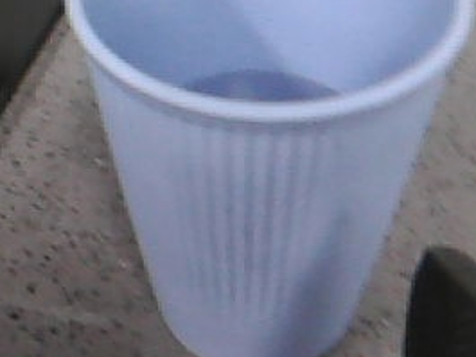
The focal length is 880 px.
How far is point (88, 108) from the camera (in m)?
0.315
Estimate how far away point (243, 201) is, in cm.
17.7
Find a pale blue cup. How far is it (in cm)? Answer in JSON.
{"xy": [272, 27], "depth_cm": 23.3}
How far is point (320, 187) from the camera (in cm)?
17.4
